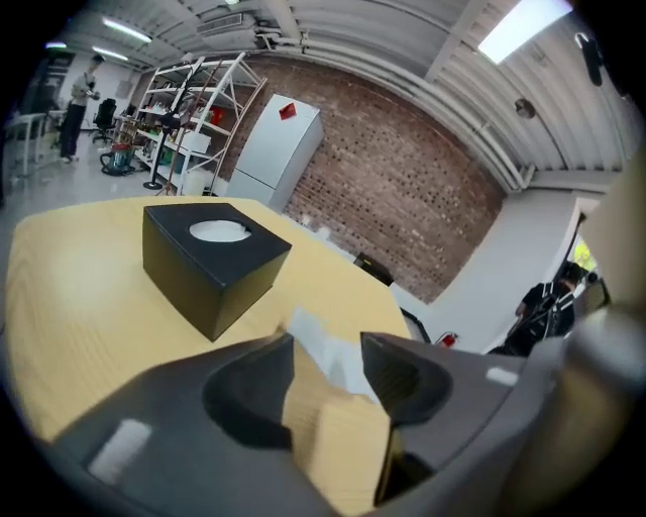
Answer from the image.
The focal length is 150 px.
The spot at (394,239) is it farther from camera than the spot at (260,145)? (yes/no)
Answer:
Yes
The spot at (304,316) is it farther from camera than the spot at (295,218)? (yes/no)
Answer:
No
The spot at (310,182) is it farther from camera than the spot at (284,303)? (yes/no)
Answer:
Yes
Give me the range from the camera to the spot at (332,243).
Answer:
Around 199 cm
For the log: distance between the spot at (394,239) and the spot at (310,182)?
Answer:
Around 129 cm
